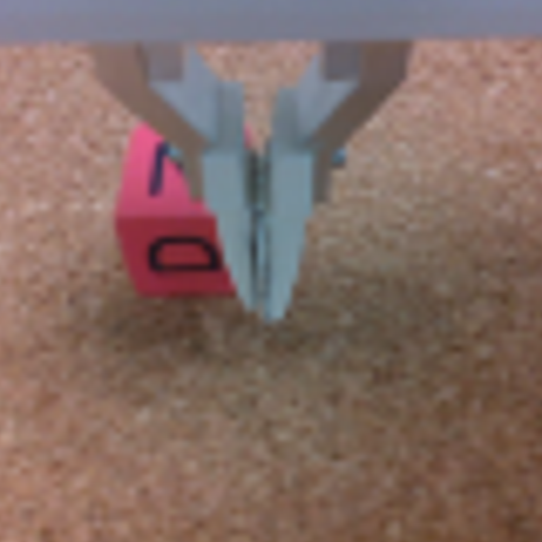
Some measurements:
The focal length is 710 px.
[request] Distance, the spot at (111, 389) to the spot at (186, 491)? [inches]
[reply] 1.4 inches
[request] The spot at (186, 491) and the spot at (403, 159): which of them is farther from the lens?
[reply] The spot at (403, 159)
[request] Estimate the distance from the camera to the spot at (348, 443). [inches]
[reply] 7.1 inches
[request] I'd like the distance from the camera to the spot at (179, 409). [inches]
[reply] 7.4 inches
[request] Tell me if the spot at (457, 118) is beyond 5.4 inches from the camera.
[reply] Yep
